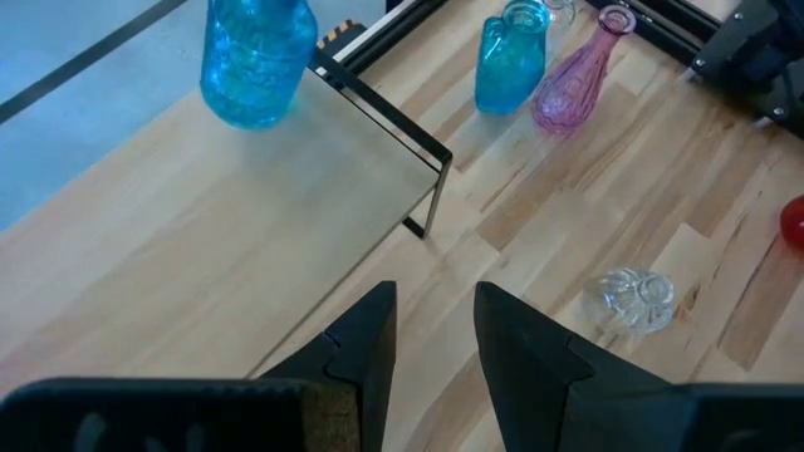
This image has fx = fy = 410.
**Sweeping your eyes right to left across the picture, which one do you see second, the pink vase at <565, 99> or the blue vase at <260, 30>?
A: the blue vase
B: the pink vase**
A

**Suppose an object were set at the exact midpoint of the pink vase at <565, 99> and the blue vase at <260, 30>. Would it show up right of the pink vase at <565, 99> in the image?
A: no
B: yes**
A

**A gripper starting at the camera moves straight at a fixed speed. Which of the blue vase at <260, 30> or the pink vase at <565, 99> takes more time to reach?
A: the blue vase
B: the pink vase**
B

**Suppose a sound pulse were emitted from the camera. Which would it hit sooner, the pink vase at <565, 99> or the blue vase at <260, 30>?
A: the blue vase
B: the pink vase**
A

